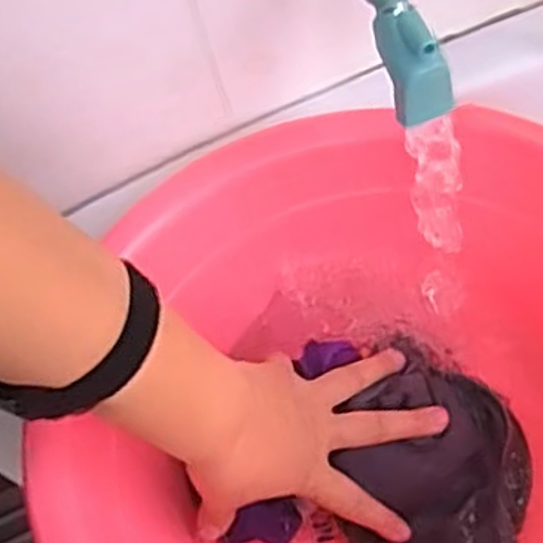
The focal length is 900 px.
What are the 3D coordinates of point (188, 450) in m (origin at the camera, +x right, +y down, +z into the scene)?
(-0.041, 0.090, 0.470)

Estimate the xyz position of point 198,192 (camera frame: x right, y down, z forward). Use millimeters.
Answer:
(-44, -49, 575)

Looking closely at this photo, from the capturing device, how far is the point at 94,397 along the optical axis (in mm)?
428

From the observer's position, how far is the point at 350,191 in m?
0.61

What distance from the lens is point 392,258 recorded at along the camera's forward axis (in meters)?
0.65

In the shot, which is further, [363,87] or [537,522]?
[363,87]

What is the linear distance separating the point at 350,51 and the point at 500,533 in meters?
0.33

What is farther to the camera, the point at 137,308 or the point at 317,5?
the point at 317,5

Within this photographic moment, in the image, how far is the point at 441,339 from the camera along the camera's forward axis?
0.62 meters

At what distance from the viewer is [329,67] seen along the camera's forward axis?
0.60 m

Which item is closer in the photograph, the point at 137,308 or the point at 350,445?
the point at 137,308

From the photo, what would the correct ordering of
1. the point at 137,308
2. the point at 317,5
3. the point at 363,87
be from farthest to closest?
the point at 363,87 > the point at 317,5 > the point at 137,308

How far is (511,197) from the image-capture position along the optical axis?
0.56m

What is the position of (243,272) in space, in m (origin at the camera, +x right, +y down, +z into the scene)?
(-0.017, 0.001, 0.620)

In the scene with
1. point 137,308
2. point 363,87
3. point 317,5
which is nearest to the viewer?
point 137,308

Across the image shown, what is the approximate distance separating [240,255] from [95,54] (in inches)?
6.43

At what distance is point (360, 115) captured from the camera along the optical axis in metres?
0.58

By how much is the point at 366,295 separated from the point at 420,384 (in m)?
0.09

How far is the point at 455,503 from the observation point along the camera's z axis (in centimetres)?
57.3

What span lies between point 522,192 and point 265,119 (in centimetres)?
17.9

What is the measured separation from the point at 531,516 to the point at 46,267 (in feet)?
1.15

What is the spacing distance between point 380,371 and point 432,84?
0.21 meters

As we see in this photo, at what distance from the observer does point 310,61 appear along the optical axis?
586 mm
